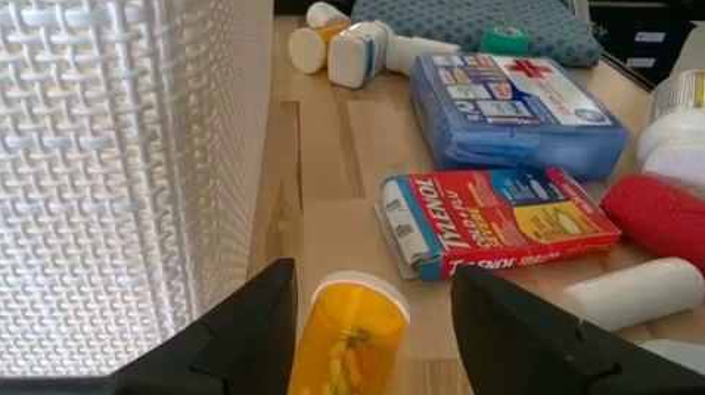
Suppose a hand presses on the camera-view left side of the blue red-cross pouch and shoves it sideways; will the blue red-cross pouch go away from the gripper or toward the gripper? away from the gripper
Mirror this picture across its horizontal midline: is the blue red-cross pouch now right or left of centre? right
Excluding the object nearer the left edge of the view, which one remains, the orange vial or the small white cylinder at (x=630, y=294)? the small white cylinder
If this photo were flipped top to bottom, which half would the red tube appear in, right or left? right
Which of the red tube or the blue red-cross pouch leaves more empty space between itself and the top of the image? the red tube
Someone directly in front of the camera, looking back at it, wants to face the red tube. Should they turn right or left? left
